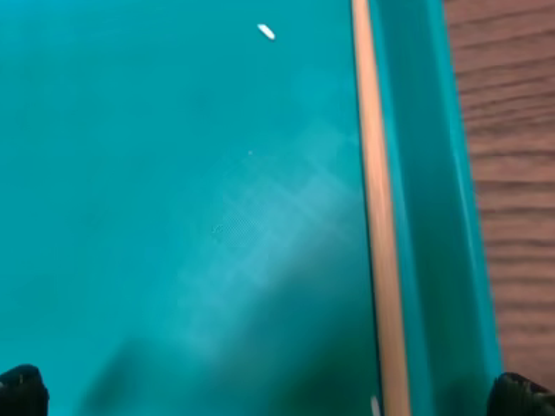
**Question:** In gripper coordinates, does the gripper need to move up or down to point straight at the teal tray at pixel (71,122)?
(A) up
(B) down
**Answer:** A

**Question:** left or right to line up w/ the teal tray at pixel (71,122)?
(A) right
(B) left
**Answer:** B

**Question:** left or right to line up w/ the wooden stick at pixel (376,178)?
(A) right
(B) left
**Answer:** A

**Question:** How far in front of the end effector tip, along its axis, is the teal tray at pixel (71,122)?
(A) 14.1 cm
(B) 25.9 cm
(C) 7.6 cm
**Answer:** C

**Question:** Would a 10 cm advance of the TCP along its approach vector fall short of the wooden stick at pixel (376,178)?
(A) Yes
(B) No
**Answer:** B

